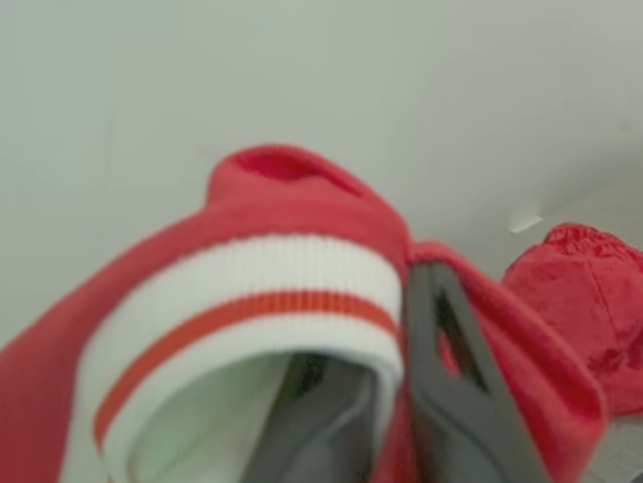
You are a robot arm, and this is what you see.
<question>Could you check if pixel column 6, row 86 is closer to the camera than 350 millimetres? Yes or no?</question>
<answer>no</answer>
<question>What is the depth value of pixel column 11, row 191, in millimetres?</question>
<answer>644 millimetres</answer>
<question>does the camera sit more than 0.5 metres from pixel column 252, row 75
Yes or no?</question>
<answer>yes</answer>
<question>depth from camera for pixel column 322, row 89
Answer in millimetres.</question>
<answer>827 millimetres</answer>
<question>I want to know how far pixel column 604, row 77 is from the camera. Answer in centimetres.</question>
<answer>120.1 centimetres</answer>
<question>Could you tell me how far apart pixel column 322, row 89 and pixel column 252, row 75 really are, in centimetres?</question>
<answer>9.8 centimetres</answer>
